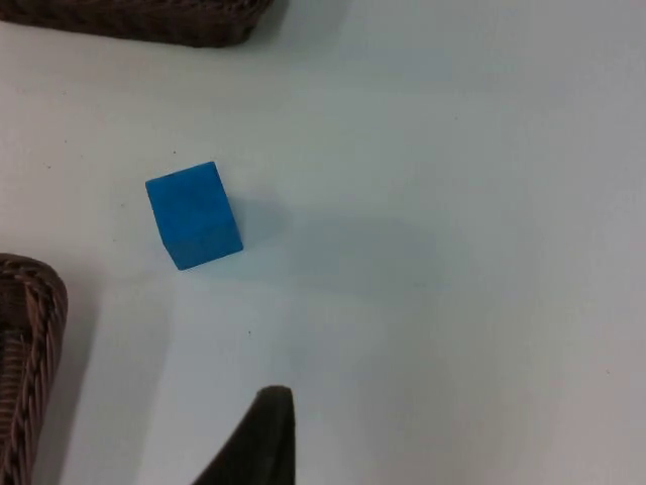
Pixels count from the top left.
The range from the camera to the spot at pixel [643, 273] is 0.439 meters.
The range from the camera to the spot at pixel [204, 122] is 0.491 meters.
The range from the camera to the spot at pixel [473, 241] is 0.449 meters.
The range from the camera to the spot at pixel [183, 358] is 0.416 meters.
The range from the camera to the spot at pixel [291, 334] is 0.422 meters.
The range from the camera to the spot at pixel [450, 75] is 0.509 meters.
